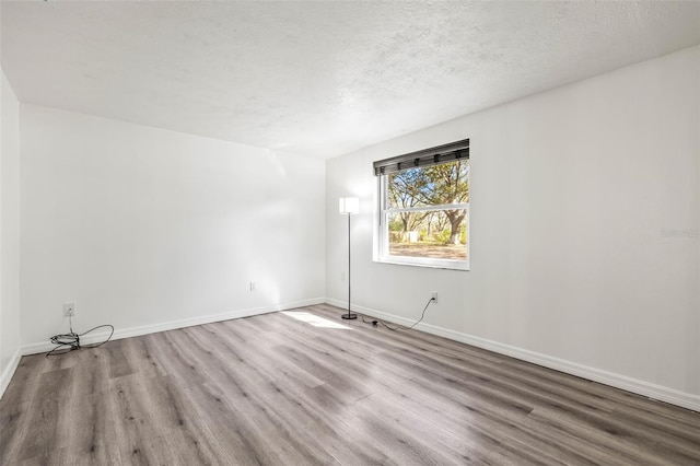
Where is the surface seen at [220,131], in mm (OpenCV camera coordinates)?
(-1488, -1162, 3730)

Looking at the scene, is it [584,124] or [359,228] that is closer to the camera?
[584,124]

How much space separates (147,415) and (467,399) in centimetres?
200

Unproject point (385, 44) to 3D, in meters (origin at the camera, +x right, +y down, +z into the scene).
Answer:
(0.22, -1.18, 2.03)

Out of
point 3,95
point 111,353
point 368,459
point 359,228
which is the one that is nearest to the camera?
point 368,459

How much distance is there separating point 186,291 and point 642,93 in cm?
450

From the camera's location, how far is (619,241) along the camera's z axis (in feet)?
7.59

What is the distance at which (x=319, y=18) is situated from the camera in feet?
5.90

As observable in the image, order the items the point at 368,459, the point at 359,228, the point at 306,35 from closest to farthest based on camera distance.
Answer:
the point at 368,459, the point at 306,35, the point at 359,228

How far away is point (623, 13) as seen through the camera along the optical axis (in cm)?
175

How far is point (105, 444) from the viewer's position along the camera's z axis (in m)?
1.69

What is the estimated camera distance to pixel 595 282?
7.95ft

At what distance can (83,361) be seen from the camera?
9.09ft

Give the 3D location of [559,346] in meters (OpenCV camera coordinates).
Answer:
(1.67, 0.90, 2.59)

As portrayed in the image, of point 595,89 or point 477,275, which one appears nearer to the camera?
point 595,89

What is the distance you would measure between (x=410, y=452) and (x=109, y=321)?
3.22m

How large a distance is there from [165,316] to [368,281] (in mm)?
2418

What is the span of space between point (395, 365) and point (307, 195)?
9.63 feet

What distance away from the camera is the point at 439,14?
176 cm

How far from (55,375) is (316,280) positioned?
9.99 ft

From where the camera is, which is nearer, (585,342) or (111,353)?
(585,342)

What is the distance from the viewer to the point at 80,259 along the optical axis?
3.16 metres

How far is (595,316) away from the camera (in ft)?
7.93
